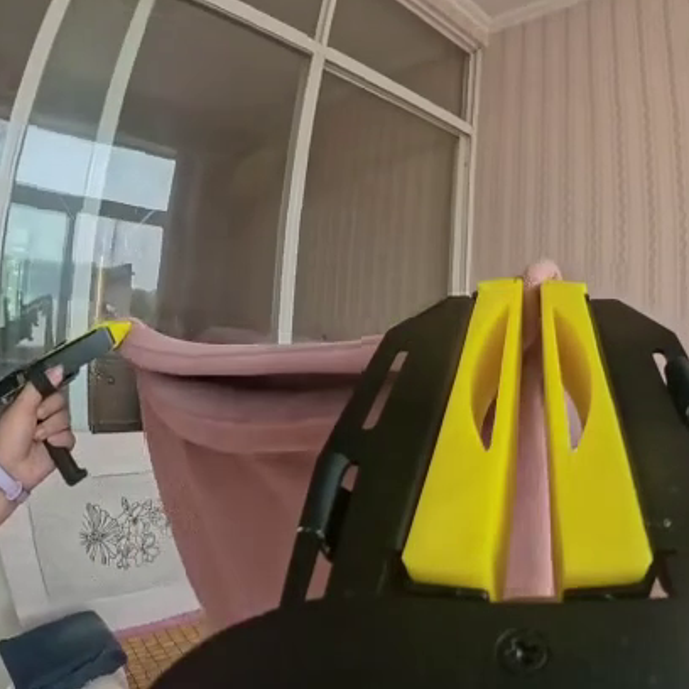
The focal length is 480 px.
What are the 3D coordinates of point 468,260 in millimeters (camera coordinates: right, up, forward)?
(626, 426, 2374)

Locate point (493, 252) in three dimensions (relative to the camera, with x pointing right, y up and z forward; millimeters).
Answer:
(732, 456, 2271)

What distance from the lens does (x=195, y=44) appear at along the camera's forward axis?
156.8 centimetres

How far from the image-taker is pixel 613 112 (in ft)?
5.662

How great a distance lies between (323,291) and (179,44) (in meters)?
1.112

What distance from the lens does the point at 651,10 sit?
151.7cm

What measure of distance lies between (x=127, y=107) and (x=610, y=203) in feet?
6.380

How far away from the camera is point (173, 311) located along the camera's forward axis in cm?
165.7

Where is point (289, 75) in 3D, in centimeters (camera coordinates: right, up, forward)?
(-28.8, 106.6, 180.2)

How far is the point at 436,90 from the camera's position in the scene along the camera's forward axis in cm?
223.9

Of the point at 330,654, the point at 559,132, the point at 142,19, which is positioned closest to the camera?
the point at 330,654

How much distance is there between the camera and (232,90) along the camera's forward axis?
168.7 centimetres

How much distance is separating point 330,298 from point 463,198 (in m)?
0.921

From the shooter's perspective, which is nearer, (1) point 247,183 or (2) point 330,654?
(2) point 330,654

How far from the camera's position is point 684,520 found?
2.10 inches

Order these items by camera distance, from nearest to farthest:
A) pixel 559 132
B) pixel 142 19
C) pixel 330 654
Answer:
pixel 330 654, pixel 142 19, pixel 559 132

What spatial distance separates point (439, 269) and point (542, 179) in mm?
686

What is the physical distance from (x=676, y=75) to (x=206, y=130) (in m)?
1.942

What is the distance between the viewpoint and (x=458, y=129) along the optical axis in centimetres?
229.1

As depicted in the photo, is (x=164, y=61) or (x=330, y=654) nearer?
(x=330, y=654)

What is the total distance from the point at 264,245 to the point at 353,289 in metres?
0.467

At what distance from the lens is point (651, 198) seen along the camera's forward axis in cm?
161.6
